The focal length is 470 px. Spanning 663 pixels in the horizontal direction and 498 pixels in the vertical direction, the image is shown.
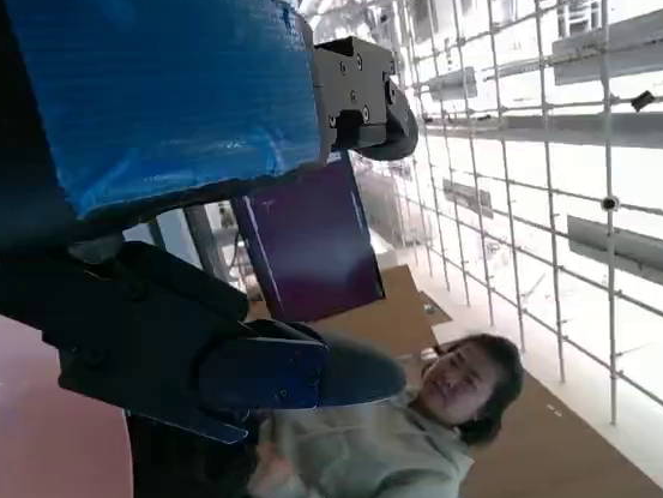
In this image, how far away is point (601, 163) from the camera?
2947 millimetres

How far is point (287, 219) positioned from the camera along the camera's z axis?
1304 millimetres

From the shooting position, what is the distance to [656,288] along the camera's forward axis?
108.50 inches

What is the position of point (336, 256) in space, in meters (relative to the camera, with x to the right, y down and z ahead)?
(0.014, 0.022, 1.366)

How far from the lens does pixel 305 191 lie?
1285mm

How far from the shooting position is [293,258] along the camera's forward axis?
134.5 centimetres

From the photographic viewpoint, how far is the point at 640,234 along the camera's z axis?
2.77m

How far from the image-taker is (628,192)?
2789 mm

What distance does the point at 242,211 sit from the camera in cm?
127.6

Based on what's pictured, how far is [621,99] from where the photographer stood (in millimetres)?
2691

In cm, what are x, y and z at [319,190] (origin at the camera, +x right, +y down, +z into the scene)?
(-3.2, -15.9, 129.0)
